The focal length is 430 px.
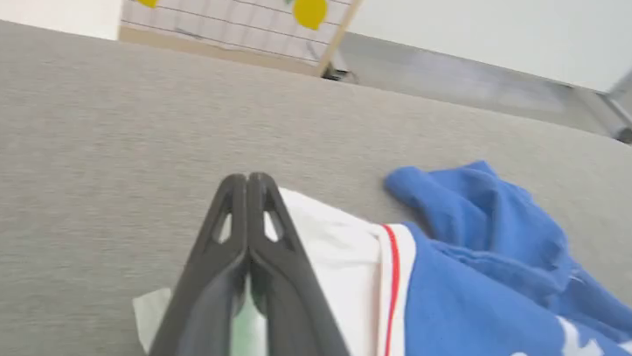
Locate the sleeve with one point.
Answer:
(342, 261)

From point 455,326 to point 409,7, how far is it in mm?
1095

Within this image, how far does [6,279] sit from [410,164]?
0.992ft

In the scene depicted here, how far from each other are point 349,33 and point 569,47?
2.488 ft

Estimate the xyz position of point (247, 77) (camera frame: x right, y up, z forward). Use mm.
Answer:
(-61, 91, 374)

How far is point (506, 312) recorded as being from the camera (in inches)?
10.66

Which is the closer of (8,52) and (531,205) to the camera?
(8,52)

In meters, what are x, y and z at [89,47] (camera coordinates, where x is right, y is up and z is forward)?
(-0.181, 0.106, 0.310)

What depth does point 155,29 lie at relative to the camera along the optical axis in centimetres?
82.0

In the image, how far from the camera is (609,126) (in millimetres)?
1734

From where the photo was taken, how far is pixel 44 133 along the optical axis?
0.233 meters

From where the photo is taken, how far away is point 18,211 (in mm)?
196

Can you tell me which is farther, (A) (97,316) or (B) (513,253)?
(B) (513,253)

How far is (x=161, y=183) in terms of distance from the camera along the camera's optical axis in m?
0.248

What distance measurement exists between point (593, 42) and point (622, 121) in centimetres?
43.1

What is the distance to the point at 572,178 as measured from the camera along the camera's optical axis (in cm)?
49.2

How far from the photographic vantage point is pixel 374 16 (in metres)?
1.178

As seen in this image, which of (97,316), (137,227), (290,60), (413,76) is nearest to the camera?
(97,316)
